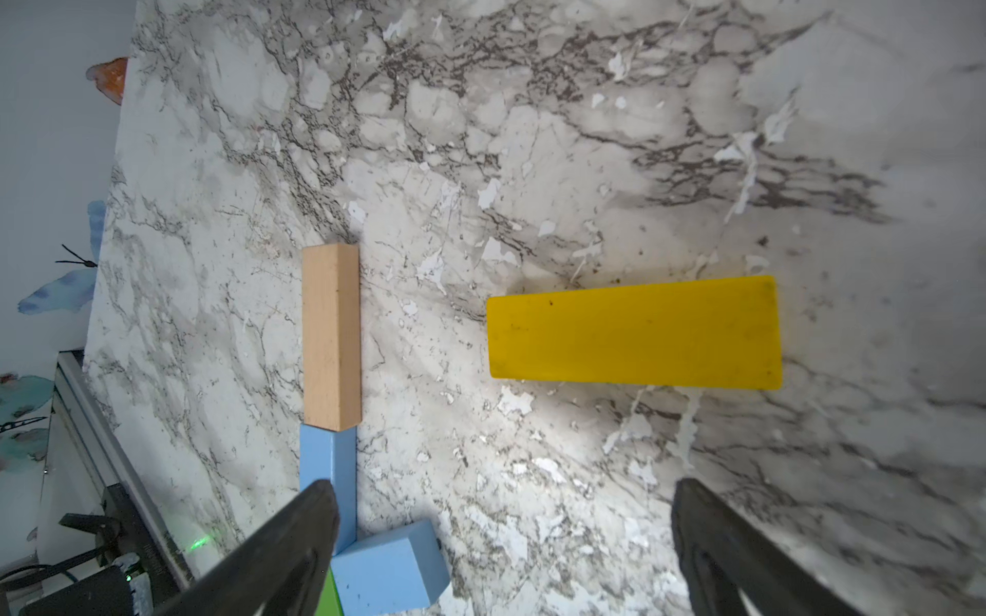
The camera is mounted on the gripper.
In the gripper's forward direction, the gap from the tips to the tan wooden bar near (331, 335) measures 0.089 meters.
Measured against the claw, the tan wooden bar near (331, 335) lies left.
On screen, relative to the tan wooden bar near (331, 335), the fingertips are lower.
